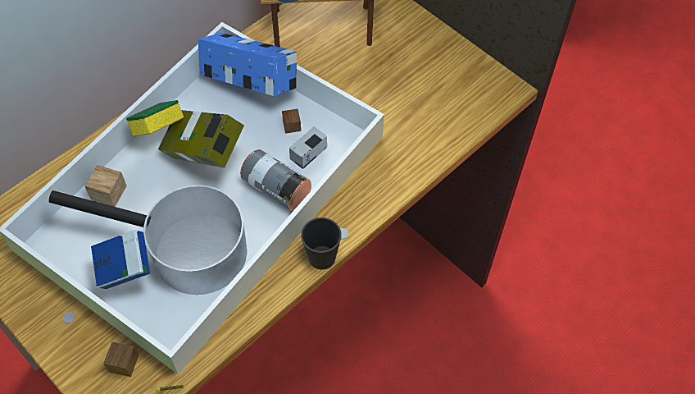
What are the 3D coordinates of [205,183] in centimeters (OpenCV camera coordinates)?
(-26.9, -2.6, 163.8)

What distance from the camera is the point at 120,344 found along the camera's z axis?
56.15 inches

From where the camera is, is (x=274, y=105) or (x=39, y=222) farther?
(x=274, y=105)

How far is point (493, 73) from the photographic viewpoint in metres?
1.79

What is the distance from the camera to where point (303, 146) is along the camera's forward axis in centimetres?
163.7

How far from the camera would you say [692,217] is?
264.9 centimetres

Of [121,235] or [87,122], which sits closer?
[121,235]

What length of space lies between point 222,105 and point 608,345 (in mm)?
1341

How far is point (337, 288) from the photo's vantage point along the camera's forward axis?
8.246ft

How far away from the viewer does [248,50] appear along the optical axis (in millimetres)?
1644

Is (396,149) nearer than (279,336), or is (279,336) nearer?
(396,149)

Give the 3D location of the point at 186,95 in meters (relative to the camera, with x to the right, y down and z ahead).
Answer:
(-0.325, -0.204, 1.749)

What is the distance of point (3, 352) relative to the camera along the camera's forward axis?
2402 mm

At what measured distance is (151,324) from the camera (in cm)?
148.4

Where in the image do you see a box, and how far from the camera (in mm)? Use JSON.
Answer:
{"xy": [202, 138], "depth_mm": 1549}

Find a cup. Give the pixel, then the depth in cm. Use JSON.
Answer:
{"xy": [321, 240], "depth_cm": 155.3}

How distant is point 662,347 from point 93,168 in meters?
1.65

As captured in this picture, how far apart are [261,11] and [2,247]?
855mm

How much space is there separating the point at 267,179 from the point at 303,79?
0.25 meters
